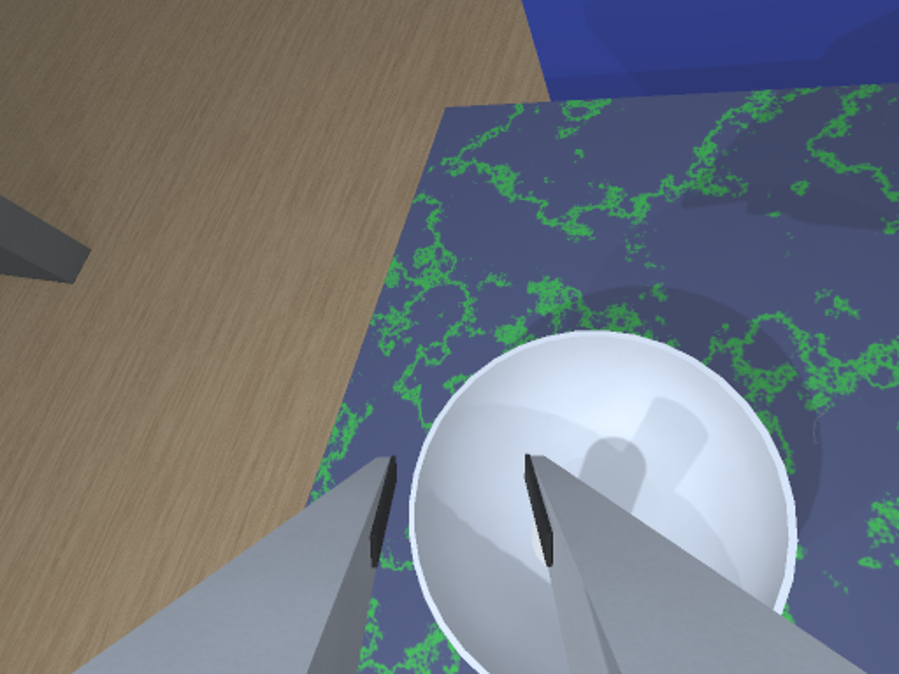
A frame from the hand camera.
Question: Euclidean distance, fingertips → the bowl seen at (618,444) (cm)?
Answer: 21 centimeters.

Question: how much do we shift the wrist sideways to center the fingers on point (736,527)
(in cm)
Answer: Right by 13 centimeters.

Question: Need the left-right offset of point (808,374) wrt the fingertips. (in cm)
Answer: Right by 18 centimeters.

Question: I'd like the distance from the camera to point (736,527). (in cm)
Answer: 27 centimeters.

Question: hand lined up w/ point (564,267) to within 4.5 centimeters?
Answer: No.

